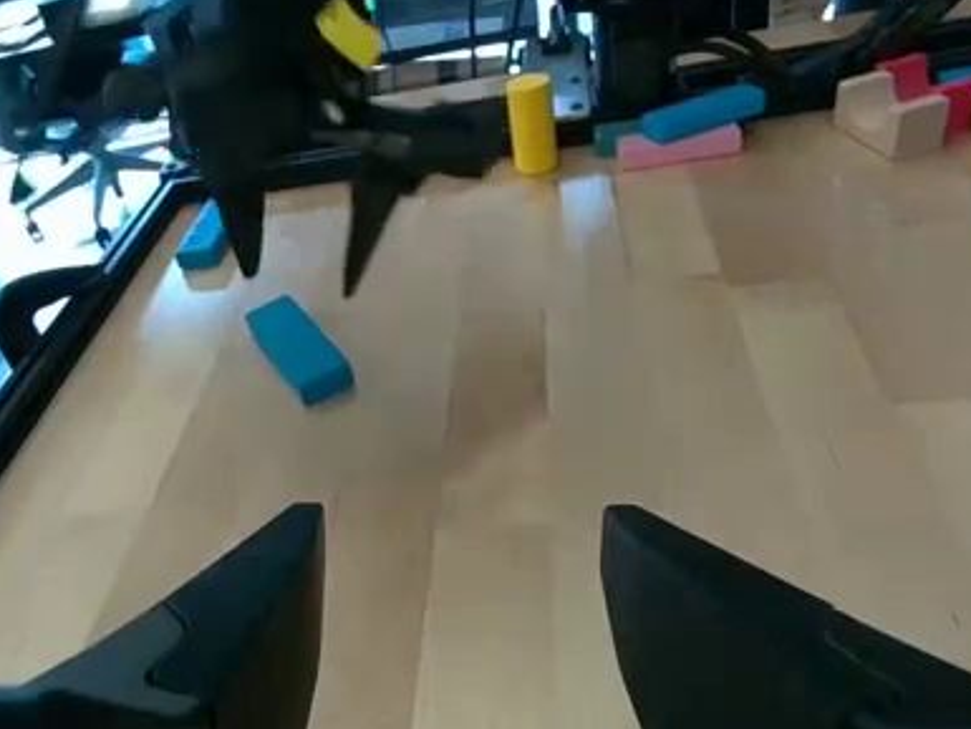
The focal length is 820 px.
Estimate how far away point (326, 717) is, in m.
0.28
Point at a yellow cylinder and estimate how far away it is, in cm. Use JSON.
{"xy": [528, 122], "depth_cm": 54.1}
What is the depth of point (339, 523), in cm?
34.8
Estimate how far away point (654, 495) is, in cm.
32.1
